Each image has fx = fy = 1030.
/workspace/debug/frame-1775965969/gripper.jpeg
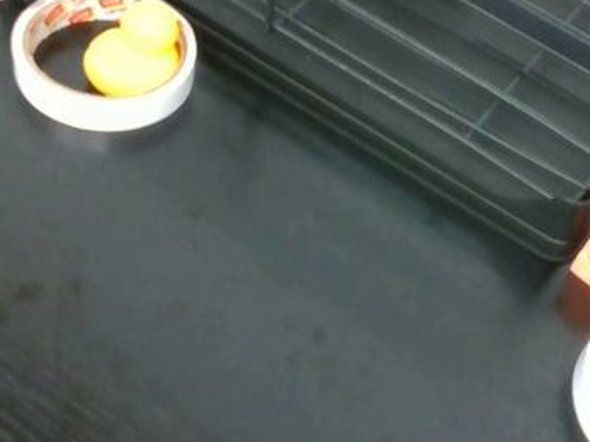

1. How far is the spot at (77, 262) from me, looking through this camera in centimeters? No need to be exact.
48 cm.
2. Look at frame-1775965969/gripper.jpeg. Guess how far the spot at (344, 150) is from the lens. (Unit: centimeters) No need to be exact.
55 cm.
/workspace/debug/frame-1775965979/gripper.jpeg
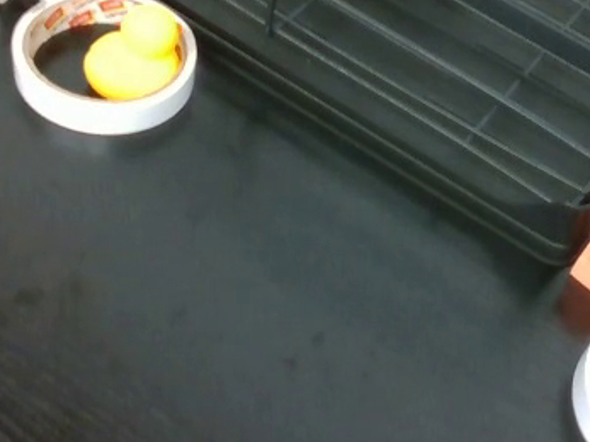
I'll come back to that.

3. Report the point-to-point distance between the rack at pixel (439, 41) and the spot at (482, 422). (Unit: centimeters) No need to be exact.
25 cm.
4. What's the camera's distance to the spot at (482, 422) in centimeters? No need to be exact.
46 cm.
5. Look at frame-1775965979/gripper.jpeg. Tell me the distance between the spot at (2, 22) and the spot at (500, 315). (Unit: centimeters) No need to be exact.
31 cm.
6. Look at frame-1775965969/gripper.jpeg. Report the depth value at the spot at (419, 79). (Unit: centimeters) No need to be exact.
59 cm.
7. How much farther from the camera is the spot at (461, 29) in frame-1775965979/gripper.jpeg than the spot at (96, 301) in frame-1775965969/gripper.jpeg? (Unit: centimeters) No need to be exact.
15 cm.
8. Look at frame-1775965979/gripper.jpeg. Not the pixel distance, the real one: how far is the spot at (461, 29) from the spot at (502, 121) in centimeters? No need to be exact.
8 cm.
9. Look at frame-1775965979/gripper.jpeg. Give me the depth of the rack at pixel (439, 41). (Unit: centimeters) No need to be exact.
62 cm.
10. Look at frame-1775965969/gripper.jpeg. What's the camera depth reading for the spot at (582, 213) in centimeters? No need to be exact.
51 cm.
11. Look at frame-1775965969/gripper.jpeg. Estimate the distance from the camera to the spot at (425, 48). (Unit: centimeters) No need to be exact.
60 cm.
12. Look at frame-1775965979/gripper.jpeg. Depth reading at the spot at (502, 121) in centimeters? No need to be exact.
58 cm.
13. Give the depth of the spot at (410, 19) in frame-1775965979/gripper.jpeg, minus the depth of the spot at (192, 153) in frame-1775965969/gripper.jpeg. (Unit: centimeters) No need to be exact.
9 cm.
